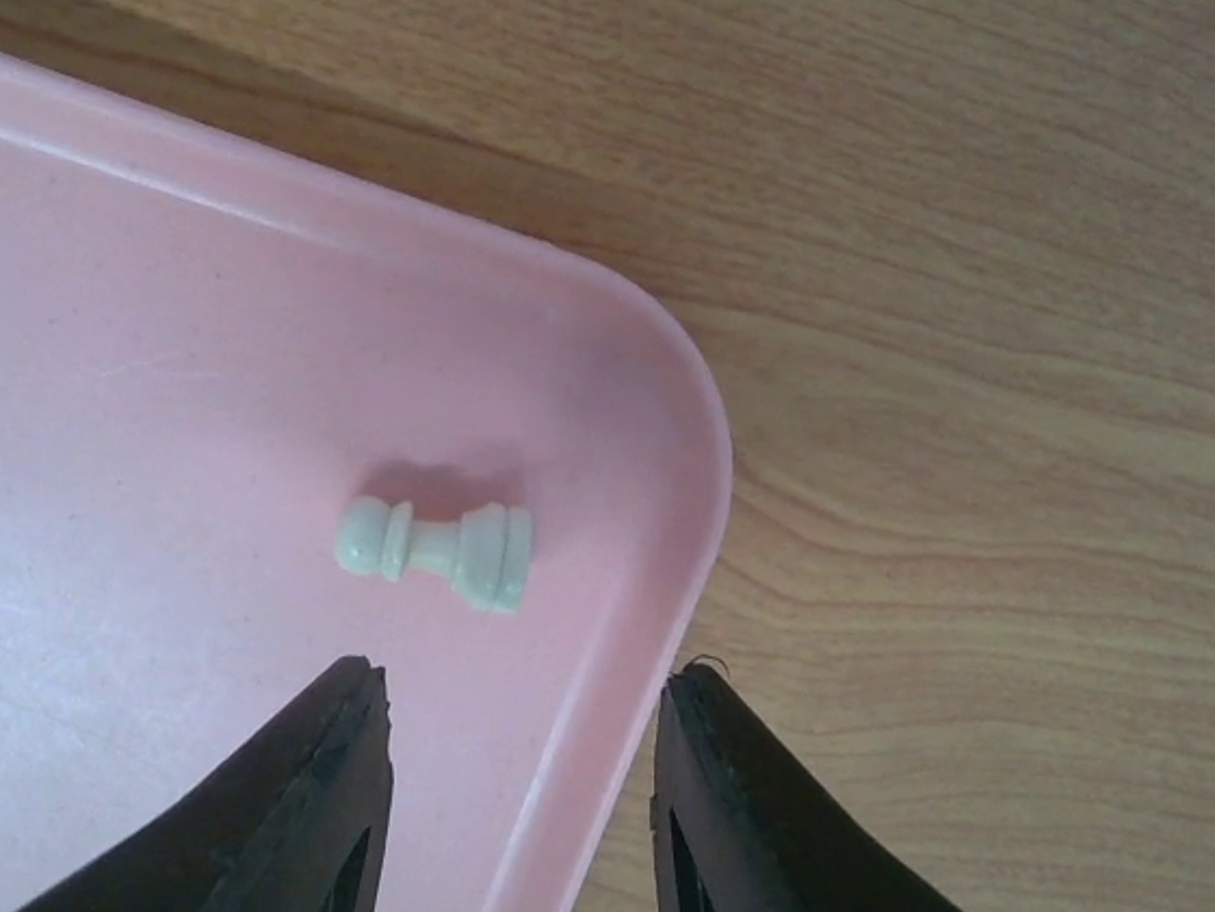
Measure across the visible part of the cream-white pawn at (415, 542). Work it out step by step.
Actual span ≈ 2.9 cm
Endpoints: (338, 528), (528, 563)
Apparent span = √((528 − 338)² + (563 − 528)²) = 193 px
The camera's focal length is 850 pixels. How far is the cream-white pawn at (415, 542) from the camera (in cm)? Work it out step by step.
Distance = focal length × actual span / apparent span = 850 × 2.9 / 193 = 12.8 cm
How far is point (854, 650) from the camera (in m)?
0.152
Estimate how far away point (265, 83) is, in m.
0.114
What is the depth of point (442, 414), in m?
0.126
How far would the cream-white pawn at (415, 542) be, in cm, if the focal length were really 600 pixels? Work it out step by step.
Distance = focal length × actual span / apparent span = 600 × 2.9 / 193 = 9.0 cm
